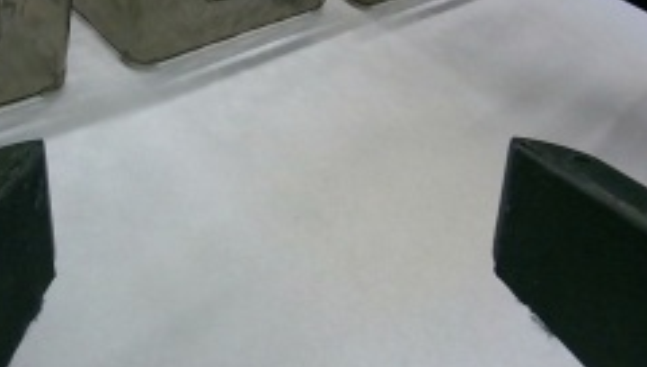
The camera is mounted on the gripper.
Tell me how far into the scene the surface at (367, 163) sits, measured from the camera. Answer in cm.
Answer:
About 28.0 cm
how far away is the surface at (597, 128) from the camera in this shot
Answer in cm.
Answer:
About 37.7 cm
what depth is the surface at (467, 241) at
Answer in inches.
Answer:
About 10.6 in
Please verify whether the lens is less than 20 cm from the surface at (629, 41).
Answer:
No
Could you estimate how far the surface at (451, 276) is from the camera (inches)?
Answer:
About 9.9 in
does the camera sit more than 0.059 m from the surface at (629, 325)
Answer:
Yes
